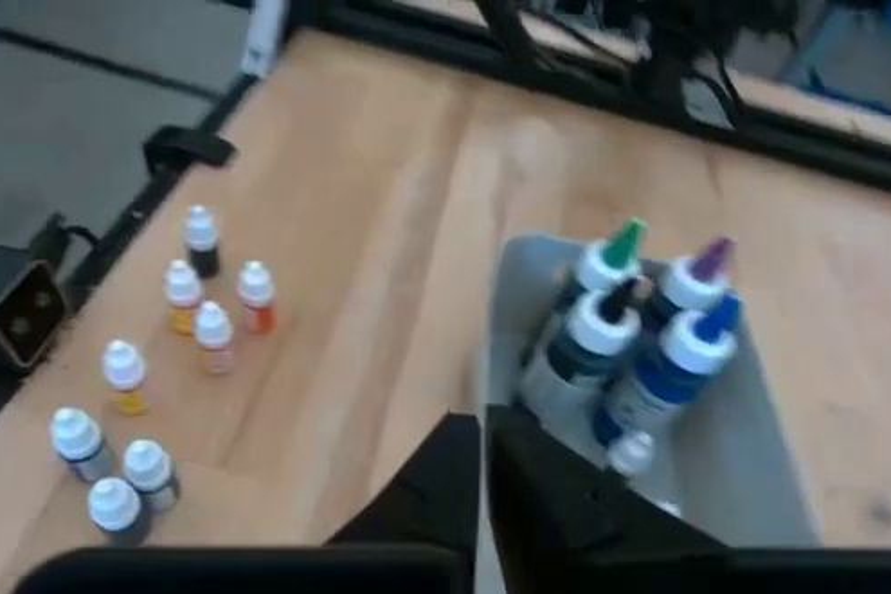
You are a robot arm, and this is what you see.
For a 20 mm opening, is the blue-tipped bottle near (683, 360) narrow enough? no
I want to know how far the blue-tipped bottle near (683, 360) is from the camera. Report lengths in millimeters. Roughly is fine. 274 mm
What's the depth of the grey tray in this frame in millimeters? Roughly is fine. 294 mm
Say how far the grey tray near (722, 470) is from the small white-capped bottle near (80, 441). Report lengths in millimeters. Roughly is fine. 302 mm
